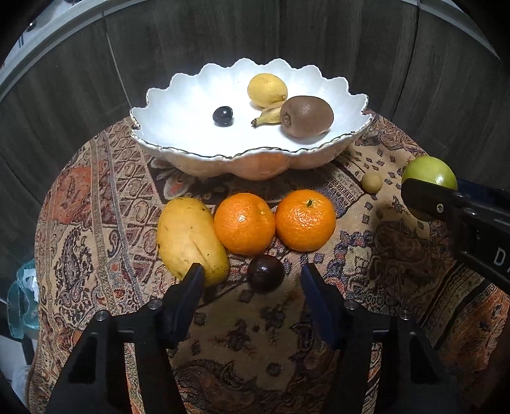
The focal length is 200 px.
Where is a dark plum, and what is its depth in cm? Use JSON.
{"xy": [265, 273], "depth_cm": 12.4}
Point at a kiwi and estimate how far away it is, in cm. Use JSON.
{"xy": [306, 116], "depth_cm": 18.5}
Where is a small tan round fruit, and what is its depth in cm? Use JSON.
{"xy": [371, 182], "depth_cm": 16.9}
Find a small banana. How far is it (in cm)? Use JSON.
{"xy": [269, 116], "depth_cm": 22.5}
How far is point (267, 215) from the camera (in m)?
0.14
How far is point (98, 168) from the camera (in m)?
0.23
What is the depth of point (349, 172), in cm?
19.6
